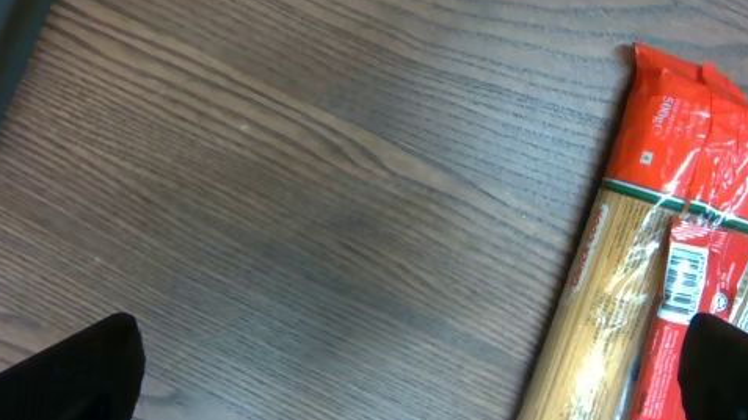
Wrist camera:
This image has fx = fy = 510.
How far forward, along the gripper's axis, is the pasta packet at <706, 155> from the tips of the jaws? Reply in plain English.
=> The fingertips would draw even with the pasta packet at <706, 155> after a forward move of 0.125 meters.
Quick one: lateral offset from the jaws to the pasta packet at <706, 155>? Reply in plain English.
=> The lateral shift required before the jaws line up with the pasta packet at <706, 155> is 0.129 meters right.
